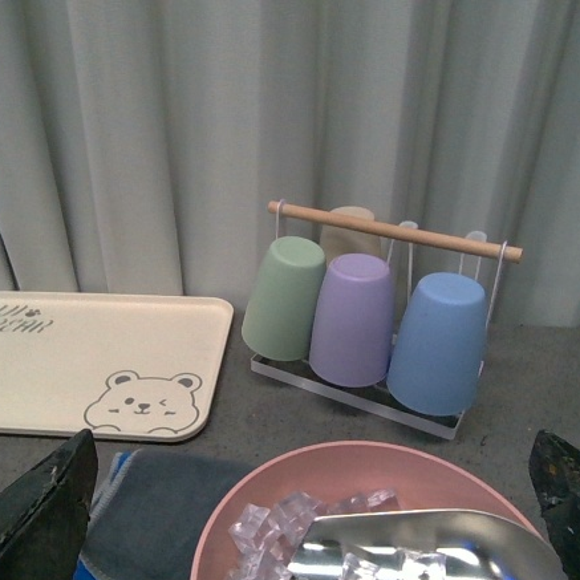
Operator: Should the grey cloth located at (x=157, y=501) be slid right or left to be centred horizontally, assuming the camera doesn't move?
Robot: right
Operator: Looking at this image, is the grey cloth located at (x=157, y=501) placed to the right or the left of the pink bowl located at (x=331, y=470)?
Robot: left
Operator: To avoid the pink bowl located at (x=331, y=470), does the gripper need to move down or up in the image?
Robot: up
